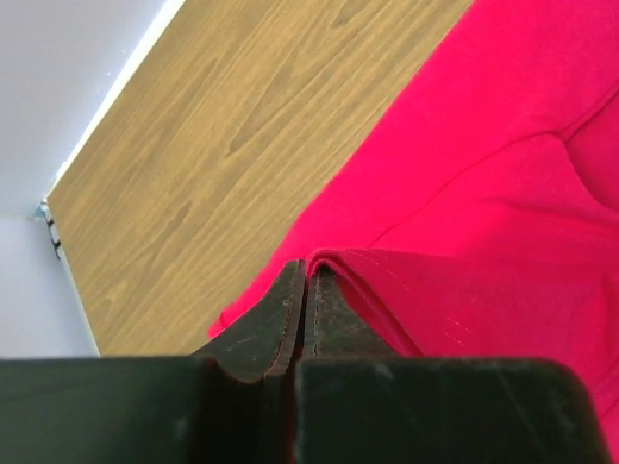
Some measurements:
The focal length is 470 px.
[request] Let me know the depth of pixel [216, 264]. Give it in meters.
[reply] 0.355 meters from the camera.
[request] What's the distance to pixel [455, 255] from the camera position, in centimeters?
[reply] Somewhere near 23.9 centimeters.
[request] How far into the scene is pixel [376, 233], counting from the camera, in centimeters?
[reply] Roughly 26.6 centimeters.
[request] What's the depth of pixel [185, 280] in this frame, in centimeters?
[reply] 37.4 centimeters.
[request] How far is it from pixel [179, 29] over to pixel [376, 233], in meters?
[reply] Best guess: 0.262 meters.
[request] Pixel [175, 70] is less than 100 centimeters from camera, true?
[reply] Yes.
